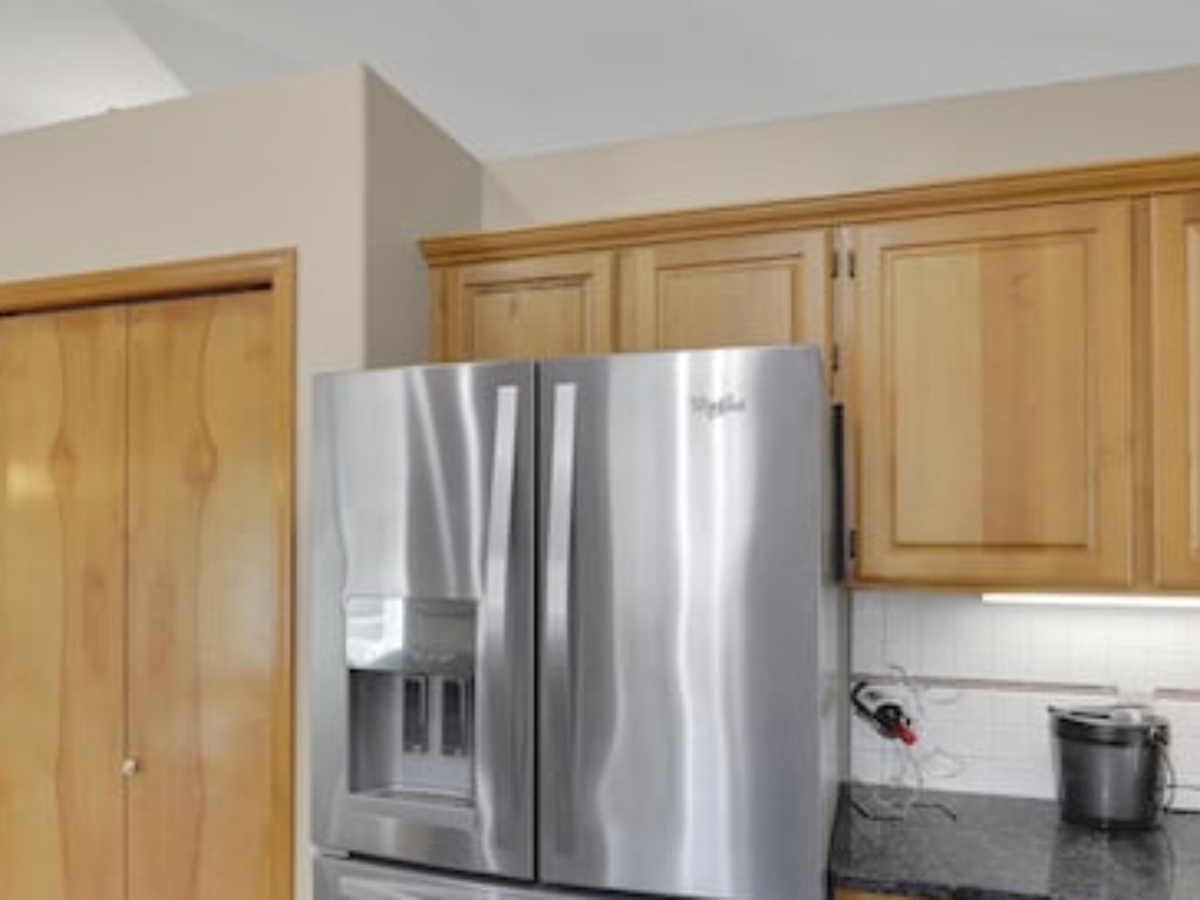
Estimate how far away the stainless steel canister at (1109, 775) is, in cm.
206.8
